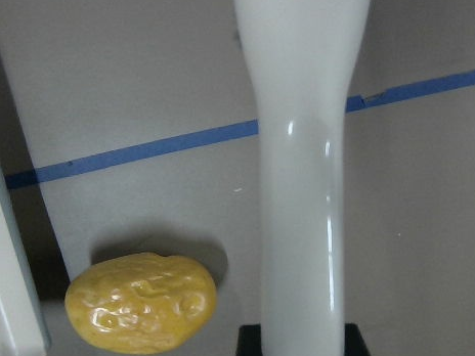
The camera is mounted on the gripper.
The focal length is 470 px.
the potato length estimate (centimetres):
9.3
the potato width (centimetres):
6.3
